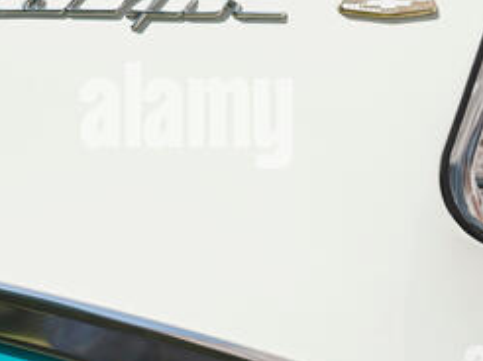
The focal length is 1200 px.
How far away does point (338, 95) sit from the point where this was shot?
About 0.938 m.
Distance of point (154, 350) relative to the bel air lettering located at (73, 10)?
That's roughly 0.270 m.
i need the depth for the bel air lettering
It's 0.942 m away.
